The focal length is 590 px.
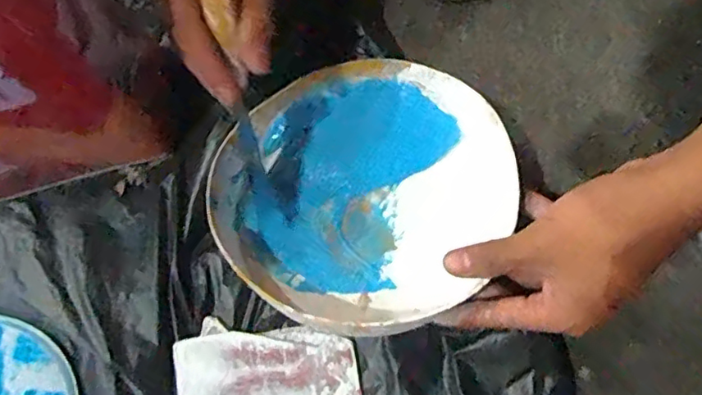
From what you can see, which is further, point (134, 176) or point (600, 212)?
point (134, 176)

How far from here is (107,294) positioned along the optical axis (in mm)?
428

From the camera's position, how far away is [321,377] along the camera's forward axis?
1.391 feet

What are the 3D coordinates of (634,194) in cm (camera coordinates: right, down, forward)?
(13.9, -0.1, 28.9)

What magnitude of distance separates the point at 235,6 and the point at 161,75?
150 millimetres

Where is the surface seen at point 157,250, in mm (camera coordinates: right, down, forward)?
(-143, 39, 434)

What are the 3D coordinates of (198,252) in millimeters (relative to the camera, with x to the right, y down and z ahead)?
(-114, 41, 437)

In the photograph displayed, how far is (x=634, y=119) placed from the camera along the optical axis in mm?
473

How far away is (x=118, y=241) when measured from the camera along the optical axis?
1.453 feet

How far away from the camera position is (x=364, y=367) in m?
0.426

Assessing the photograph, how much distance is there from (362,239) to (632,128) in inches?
9.46

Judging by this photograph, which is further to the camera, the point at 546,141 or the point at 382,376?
the point at 546,141

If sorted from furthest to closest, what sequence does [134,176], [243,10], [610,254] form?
[134,176] > [243,10] > [610,254]

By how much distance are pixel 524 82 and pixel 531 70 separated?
1.2 centimetres

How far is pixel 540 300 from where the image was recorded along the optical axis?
336 mm

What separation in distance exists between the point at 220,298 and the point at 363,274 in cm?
11.3

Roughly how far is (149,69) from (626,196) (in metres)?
0.357

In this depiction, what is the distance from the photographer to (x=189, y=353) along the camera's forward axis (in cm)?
42.2

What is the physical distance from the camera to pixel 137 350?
1.372 ft

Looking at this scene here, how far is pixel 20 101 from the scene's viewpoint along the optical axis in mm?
328

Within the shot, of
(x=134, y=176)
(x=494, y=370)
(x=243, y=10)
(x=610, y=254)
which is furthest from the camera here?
(x=134, y=176)

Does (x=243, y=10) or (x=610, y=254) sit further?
(x=243, y=10)

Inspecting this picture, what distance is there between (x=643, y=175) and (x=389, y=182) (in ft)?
0.604
